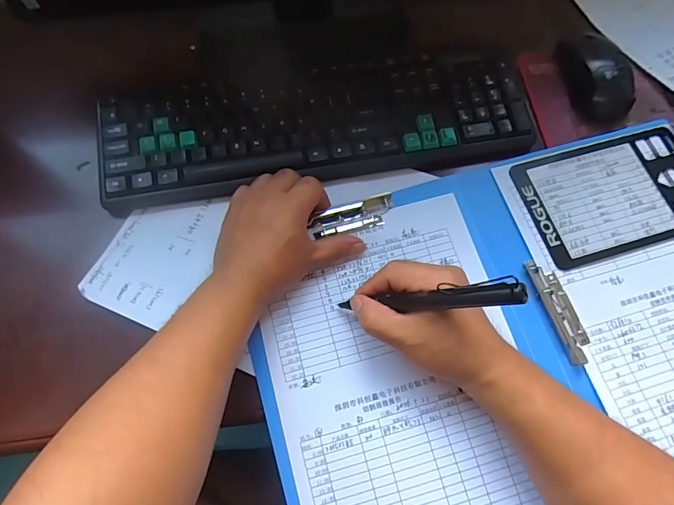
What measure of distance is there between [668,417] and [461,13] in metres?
0.463

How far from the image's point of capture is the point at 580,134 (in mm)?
439

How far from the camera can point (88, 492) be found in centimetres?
17.5

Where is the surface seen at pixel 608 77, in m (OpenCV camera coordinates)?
(0.283, -0.182, 0.422)

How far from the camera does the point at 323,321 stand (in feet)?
1.181

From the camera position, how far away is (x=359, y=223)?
1.279ft

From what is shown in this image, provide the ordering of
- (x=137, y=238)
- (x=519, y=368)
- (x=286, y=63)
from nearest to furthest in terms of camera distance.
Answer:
1. (x=519, y=368)
2. (x=137, y=238)
3. (x=286, y=63)

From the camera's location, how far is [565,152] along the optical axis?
41.9cm

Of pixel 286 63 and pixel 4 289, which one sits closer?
pixel 4 289

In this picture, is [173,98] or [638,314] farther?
[173,98]

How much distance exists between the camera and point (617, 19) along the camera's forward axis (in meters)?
0.501

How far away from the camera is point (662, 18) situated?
0.495m

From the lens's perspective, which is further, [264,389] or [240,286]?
[264,389]

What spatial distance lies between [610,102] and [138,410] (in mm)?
518

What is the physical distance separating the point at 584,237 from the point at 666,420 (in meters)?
0.168

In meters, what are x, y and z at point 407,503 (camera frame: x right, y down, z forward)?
(0.056, 0.197, 0.318)

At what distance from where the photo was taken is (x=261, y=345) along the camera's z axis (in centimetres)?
35.1

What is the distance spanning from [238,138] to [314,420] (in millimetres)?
269

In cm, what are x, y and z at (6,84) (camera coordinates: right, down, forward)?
(-40.8, -20.7, 50.0)

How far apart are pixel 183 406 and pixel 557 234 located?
1.170 feet

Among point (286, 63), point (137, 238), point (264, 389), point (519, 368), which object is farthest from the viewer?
point (286, 63)

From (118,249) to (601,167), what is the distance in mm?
484

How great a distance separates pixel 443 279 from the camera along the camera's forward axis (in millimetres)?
293
